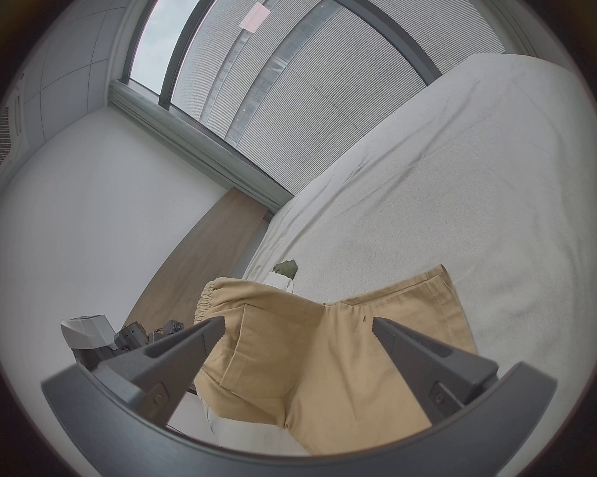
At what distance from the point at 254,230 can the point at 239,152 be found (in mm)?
698

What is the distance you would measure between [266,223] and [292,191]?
0.380 metres

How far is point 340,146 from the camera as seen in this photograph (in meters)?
1.027

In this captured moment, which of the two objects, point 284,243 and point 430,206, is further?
point 284,243

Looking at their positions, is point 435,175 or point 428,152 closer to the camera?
point 435,175

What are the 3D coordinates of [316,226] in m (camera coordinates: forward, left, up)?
(0.586, -0.069, 0.046)

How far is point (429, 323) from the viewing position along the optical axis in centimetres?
13.8

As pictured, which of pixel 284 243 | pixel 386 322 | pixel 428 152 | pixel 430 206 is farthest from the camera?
pixel 284 243

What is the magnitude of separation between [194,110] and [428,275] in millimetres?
1812

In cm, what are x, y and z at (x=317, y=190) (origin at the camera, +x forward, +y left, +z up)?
(87.1, -11.1, 26.9)

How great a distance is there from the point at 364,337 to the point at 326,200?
0.552 m

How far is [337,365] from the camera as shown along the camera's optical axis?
19.3cm

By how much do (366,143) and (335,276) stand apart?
72.3cm

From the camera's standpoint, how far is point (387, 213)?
32.4 cm

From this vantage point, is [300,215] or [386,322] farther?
[300,215]

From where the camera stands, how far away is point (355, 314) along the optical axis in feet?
0.781

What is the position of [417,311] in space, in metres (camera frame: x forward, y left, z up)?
(0.163, -0.150, -0.091)

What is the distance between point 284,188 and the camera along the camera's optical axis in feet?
4.531

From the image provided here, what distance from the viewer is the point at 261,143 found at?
116.1cm

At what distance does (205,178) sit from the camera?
1319 mm

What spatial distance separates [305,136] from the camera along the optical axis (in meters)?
1.047

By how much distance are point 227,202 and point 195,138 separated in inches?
23.74

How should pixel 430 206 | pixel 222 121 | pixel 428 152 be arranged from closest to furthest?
pixel 430 206, pixel 428 152, pixel 222 121
